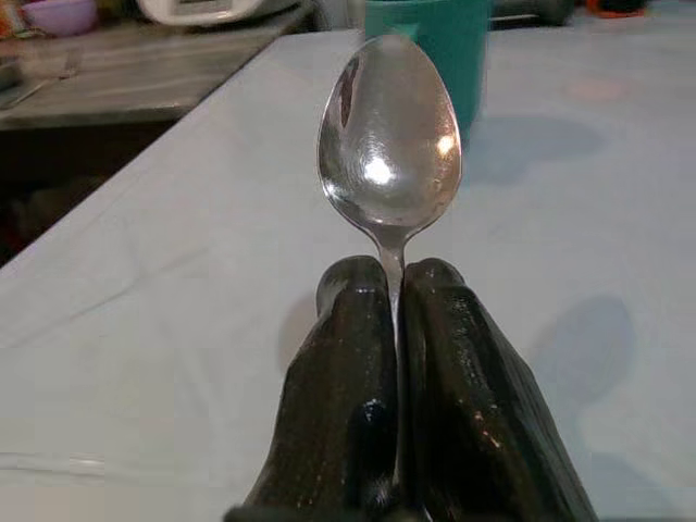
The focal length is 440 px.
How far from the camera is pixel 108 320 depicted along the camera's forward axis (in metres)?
0.187

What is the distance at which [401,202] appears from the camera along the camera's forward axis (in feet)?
0.386

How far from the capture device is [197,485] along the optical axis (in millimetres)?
126

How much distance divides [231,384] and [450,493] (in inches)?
4.26

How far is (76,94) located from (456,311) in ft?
1.919

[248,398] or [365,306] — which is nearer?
[365,306]

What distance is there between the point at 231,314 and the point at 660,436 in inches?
5.87

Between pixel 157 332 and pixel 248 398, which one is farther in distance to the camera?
pixel 157 332

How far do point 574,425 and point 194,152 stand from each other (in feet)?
0.959

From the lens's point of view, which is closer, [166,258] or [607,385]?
[607,385]

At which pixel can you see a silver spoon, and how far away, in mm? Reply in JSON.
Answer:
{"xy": [390, 143], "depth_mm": 119}

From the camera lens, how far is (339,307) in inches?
2.97

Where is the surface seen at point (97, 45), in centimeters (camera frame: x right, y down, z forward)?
(-40.9, -34.4, 72.6)

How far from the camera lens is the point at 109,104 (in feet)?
1.548

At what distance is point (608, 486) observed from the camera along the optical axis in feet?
0.376

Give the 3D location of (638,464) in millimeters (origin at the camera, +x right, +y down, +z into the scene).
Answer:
(78, 56, 118)

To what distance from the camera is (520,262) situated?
18.7cm

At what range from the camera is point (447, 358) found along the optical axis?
0.212 feet
